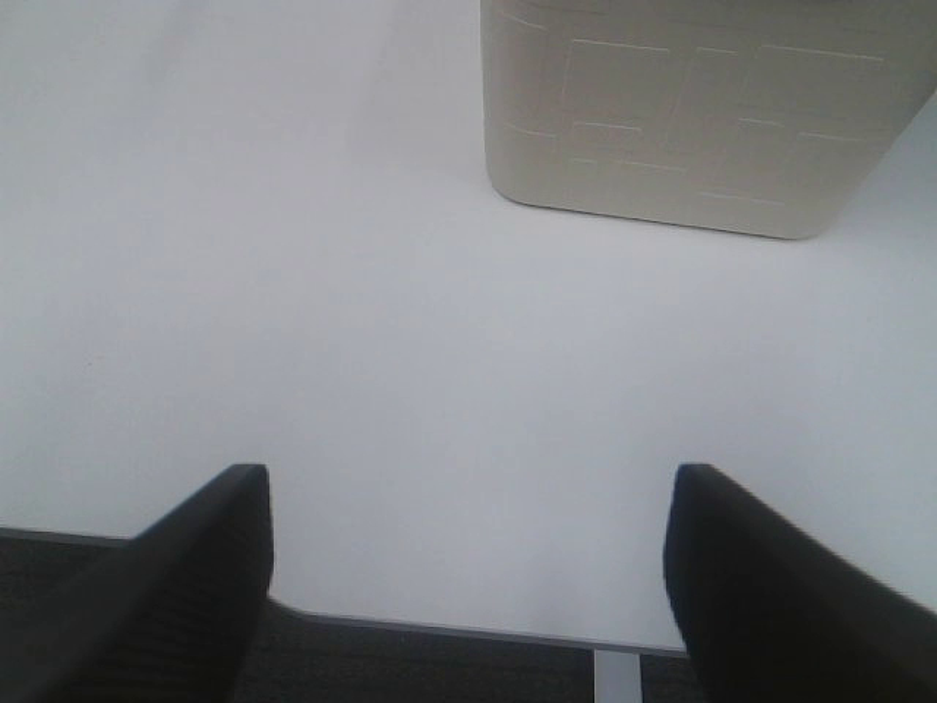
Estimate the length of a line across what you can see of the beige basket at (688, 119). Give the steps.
Real size: about 19.6 cm
Edge pixels: (485, 120), (912, 120)
Size in the image = 912 - 485 = 427 px
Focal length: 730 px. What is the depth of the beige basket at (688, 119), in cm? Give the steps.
Depth = focal length * real size / size in the image = 730 * 19.6 / 427 = 33.5 cm
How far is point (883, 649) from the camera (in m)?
0.07
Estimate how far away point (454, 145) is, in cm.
45.6
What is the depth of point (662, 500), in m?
0.33
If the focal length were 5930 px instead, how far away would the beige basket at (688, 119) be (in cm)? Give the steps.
Depth = focal length * real size / size in the image = 5930 * 19.6 / 427 = 272.2 cm
